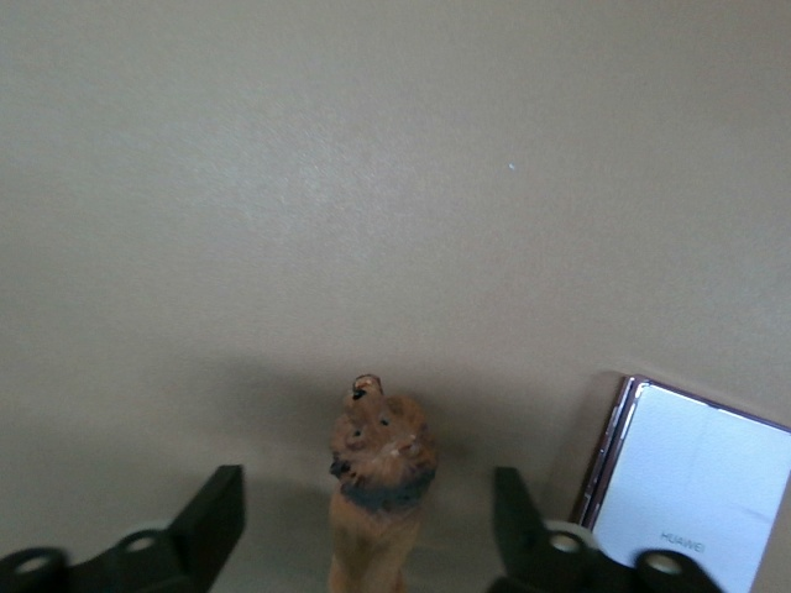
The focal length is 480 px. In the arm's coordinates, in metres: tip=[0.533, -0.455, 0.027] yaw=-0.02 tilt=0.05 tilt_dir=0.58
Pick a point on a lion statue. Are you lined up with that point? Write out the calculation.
Lion statue: at (377, 475)
Going straight down, the gripper lands at: (369, 482)
Offset right in the image ≈ 0.004 m
Offset up in the image ≈ 0.011 m
Image right, in the arm's axes = (cos(yaw), sin(yaw)) = (cos(-0.02), sin(-0.02)) = (1.000, -0.020)
Image up, in the arm's axes = (-sin(yaw), cos(yaw)) = (0.020, 1.000)
Move = offset right × image right + offset up × image up = 0.004 × (1.000, -0.020) + 0.011 × (0.020, 1.000) = (0.004, 0.011) m
Goal = tip + move = (0.533, -0.455) + (0.004, 0.011) = (0.537, -0.444) m
Distance to move = √(0.004² + 0.011²) = 0.012 m
Lined up (within 0.02 m)? 0.012 < 0.02, so yes
